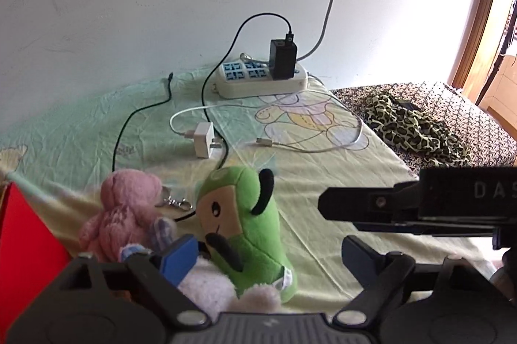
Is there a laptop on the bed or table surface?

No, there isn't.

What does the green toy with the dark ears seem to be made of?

Soft plush fabric

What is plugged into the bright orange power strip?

The power strip is white, not orange; a black adapter is plugged in.

What's the camera's distance to the item seen at [210, 291]? Measure in inches.

6.3 inches.

How wide is the black charger seen at [282, 57] where the fingers would close on it? Measure in inches.

1.8 inches.

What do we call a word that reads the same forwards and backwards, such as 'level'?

A word that reads the same in both directions is called a palindrome.

